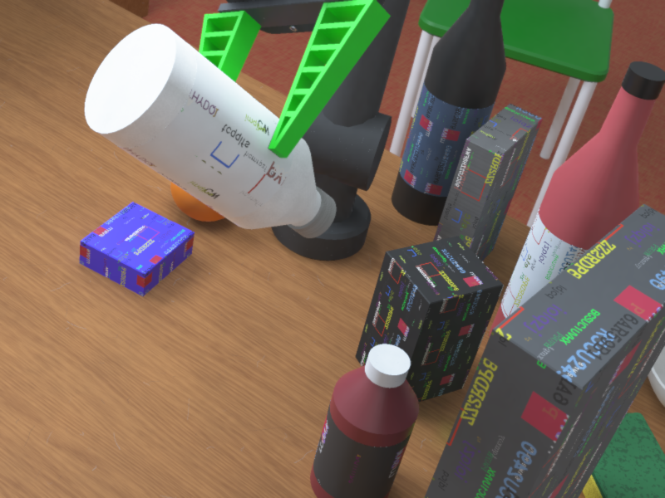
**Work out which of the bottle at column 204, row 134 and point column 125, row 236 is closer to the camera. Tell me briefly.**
It's the bottle at column 204, row 134.

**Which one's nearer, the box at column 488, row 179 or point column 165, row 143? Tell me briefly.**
Closer: point column 165, row 143

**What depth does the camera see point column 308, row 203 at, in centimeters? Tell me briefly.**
About 56.4 cm from the camera.

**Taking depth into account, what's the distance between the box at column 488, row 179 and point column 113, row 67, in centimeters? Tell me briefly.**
Just about 46.5 cm.

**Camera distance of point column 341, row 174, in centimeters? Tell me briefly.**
Looks like 91.6 cm.

